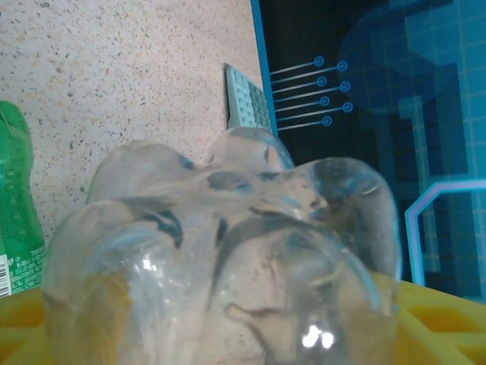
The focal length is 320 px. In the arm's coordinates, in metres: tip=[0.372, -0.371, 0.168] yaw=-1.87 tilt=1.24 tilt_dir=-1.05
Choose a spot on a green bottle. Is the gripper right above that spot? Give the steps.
Green bottle: pixel (6, 238)
Spot straight below the gripper: (39, 277)
Error right in the image ≈ -0.016 m
Error up in the image ≈ 0.015 m
Image right, in the arm's axes = (cos(yaw), sin(yaw)) = (cos(-1.87), sin(-1.87)) = (-0.295, -0.956)
Image up, in the arm's axes = (-sin(yaw), cos(yaw)) = (0.956, -0.295)
Move = error right × image right + error up × image up = -0.016 × (-0.295, -0.956) + 0.015 × (0.956, -0.295) = (0.019, 0.011) m
Goal = tip + move = (0.372, -0.371) + (0.019, 0.011) = (0.391, -0.360) m
Length of the move = √(0.019² + 0.011²) = 0.022 m
Lined up (within 0.02 m)? 0.022 ≥ 0.02, so no
